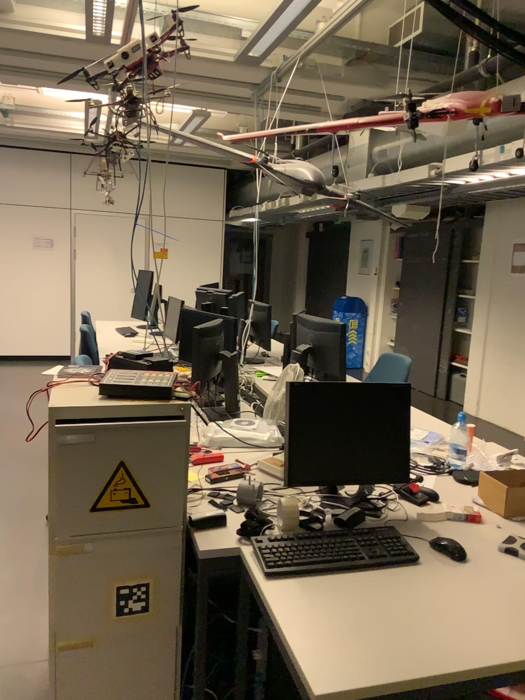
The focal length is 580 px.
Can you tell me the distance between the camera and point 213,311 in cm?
389

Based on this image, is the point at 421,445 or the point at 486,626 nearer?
the point at 486,626

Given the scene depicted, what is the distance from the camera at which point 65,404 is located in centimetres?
171

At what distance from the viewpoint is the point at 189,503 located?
6.33ft

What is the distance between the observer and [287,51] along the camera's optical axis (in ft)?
11.9

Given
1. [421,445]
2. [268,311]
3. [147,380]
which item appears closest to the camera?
[147,380]

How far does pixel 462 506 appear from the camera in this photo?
2.03 meters

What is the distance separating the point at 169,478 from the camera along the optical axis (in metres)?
1.76

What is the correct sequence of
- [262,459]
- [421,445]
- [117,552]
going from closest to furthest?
[117,552] < [262,459] < [421,445]

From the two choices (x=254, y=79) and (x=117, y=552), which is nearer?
(x=117, y=552)

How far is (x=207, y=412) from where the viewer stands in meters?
2.80

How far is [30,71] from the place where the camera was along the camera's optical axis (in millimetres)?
4082

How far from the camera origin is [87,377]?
1926 mm

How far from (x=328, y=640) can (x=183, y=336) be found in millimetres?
2059

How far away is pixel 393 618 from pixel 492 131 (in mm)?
2860

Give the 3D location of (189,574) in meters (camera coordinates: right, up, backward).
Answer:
(-0.24, -0.77, -1.92)

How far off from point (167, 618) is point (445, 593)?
0.88 meters

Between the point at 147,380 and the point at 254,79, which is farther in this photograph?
the point at 254,79

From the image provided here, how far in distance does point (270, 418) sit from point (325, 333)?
64 centimetres

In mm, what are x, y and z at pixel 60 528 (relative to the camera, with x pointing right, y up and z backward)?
(-587, -541, -1695)

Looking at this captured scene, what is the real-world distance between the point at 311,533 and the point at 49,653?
895 millimetres

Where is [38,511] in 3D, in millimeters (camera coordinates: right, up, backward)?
(-1336, -1012, -3479)

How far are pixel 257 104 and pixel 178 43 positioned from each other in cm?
169
